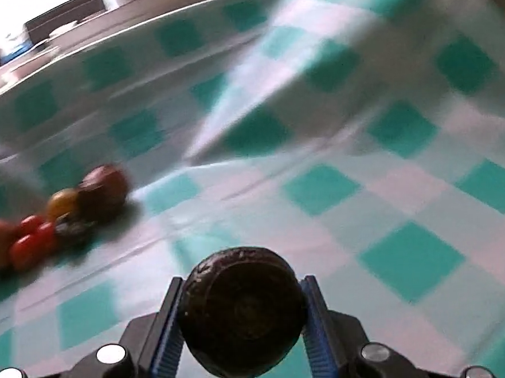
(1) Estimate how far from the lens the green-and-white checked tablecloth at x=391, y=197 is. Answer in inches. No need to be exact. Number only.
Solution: 11
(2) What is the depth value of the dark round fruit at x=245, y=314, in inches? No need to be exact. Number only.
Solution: 4
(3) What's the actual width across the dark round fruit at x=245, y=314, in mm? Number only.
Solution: 39
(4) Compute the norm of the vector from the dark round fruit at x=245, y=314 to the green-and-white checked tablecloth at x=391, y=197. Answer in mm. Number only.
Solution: 215
